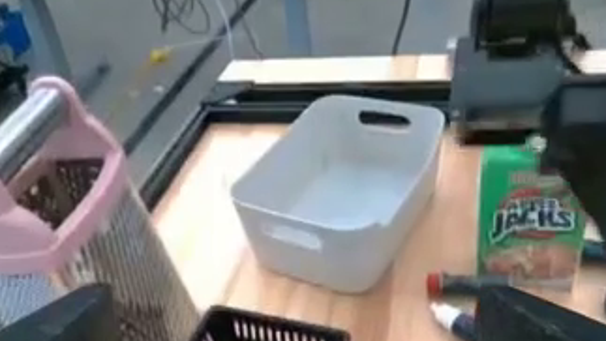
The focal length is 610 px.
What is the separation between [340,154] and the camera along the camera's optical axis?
67.4 centimetres

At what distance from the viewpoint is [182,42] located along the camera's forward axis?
3.347m

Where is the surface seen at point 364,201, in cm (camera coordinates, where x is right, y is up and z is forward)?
(6.1, -3.2, 62.6)

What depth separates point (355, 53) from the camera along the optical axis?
285.6 centimetres

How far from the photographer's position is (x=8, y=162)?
0.324m

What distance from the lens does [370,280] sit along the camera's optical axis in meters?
0.519

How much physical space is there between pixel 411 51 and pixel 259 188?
238.6 cm

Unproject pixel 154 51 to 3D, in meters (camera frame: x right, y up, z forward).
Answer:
(-0.808, 0.641, 3.264)

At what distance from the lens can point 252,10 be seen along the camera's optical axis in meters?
3.545

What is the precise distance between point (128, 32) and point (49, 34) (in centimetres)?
78.1

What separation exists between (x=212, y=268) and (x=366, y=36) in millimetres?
2537

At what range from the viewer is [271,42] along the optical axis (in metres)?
3.177

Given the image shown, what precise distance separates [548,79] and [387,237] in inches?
11.96

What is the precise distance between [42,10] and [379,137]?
256.0 centimetres

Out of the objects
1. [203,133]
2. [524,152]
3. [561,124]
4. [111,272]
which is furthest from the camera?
[203,133]

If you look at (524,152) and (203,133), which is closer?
(524,152)

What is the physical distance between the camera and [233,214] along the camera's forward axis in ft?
2.093

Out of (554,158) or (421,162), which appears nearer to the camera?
(554,158)

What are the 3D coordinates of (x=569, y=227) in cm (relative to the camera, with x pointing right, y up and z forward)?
(19.7, -4.4, 47.0)

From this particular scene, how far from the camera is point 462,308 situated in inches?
19.55

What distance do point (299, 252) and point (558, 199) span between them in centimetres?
20.3

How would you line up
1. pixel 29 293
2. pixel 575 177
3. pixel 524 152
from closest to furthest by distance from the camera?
1. pixel 575 177
2. pixel 29 293
3. pixel 524 152
